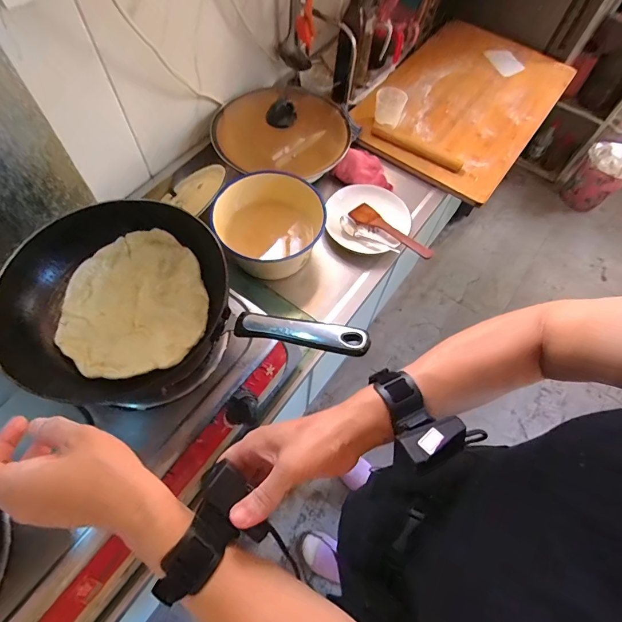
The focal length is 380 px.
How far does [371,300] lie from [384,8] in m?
1.112

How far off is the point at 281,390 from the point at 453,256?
1.611 metres

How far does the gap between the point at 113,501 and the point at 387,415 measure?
23.4 cm

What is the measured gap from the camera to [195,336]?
0.589 metres

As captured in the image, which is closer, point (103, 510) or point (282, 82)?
point (103, 510)

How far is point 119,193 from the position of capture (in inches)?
32.65

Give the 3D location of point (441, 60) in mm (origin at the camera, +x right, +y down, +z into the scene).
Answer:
(422, -807, 1223)

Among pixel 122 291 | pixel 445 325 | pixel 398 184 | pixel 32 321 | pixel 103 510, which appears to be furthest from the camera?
pixel 445 325

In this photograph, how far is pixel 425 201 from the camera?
102.6cm

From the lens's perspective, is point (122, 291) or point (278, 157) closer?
point (122, 291)

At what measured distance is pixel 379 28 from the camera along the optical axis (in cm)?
97.9

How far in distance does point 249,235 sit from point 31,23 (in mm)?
471

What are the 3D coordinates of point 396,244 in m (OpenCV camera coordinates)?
(0.191, -0.149, 0.851)

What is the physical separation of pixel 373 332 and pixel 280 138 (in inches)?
41.25

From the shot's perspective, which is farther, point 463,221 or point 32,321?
point 463,221

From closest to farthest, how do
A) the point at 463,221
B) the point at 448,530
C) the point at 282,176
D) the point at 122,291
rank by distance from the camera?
the point at 448,530
the point at 122,291
the point at 282,176
the point at 463,221

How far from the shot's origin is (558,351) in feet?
1.106

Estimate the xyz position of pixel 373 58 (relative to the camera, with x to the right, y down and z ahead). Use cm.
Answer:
(18.2, -73.3, 110.1)

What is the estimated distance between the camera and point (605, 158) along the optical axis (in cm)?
181.5

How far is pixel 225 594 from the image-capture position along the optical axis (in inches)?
11.23

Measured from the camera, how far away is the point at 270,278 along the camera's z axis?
2.755 ft

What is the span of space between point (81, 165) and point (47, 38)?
0.215 meters

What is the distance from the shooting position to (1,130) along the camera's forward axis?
0.578 m
